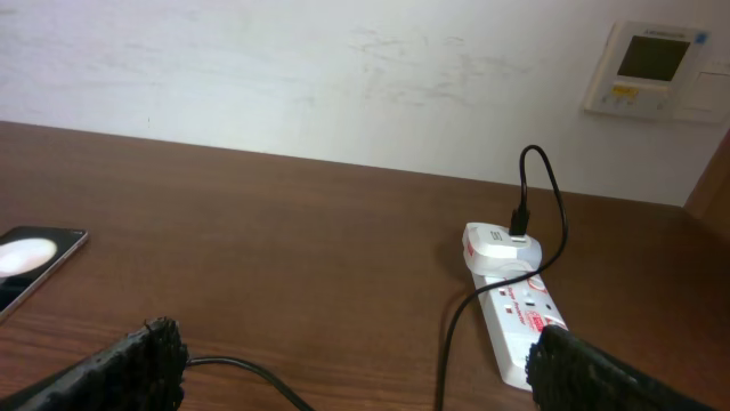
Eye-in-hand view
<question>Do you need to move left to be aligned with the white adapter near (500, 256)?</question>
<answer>no</answer>
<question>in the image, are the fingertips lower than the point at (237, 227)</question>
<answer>yes</answer>
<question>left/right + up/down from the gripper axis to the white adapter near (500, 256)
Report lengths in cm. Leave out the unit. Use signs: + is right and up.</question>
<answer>12.9, -11.8</answer>
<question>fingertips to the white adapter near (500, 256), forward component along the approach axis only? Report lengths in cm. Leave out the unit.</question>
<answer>22.5</answer>
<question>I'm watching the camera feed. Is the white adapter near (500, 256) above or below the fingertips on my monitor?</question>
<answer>above</answer>
